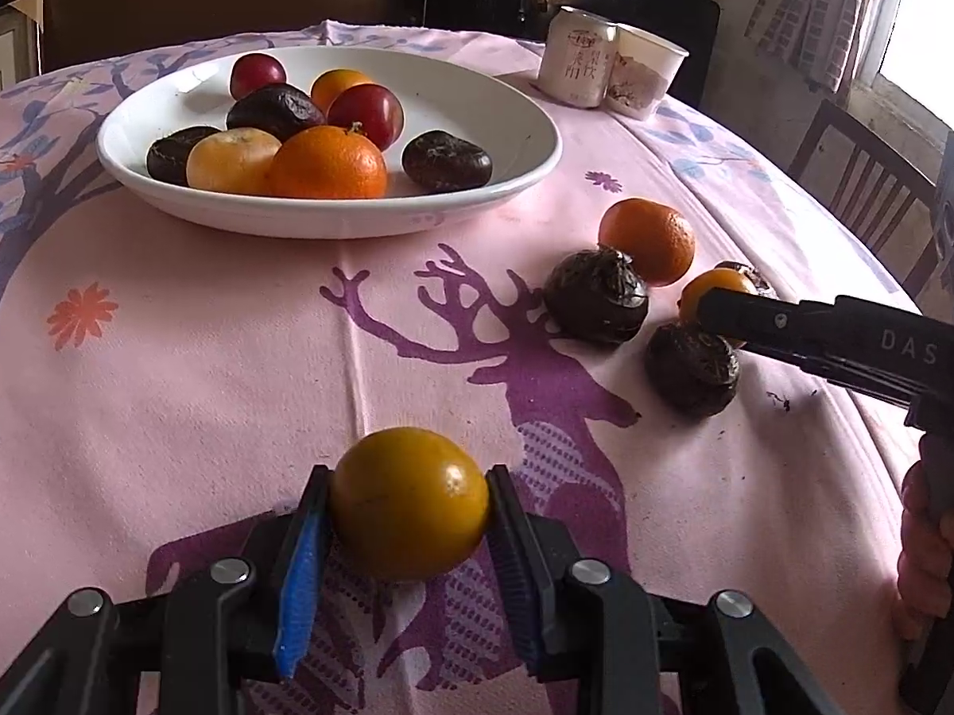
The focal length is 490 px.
From the camera's view, would pushing the smooth yellow-orange fruit at (407, 495) on its left side make it slide toward the paper cup?
yes
Would a line sliding down from the top of the photo reach the paper cup before the smooth yellow-orange fruit at (407, 495)?
yes
Would a camera move just long enough to touch the smooth yellow-orange fruit at (407, 495) be too short to touch the paper cup?
yes
If the camera swivels sideways, in which direction, right or left, does the paper cup get centred before it is lost?
right
Relative to the soft pink cloth at (36, 384), is steering to the left a move toward or away from it?
toward
Under the convention that brightness falls off with distance from the lens in a depth image, which object shows up more dimly, the smooth yellow-orange fruit at (407, 495) or the paper cup?
the paper cup
